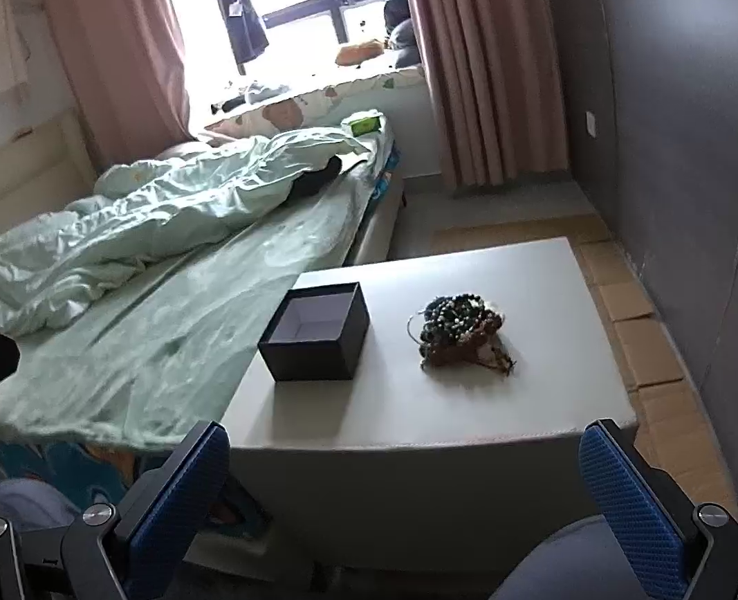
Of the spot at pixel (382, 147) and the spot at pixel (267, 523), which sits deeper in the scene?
The spot at pixel (382, 147)
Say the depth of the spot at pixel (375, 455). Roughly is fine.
Roughly 0.4 m
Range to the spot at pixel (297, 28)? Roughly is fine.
Roughly 2.5 m
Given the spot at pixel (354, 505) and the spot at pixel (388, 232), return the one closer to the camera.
The spot at pixel (354, 505)
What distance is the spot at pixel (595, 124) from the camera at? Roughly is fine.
Roughly 1.3 m
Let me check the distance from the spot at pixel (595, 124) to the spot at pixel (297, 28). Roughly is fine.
Roughly 2.2 m
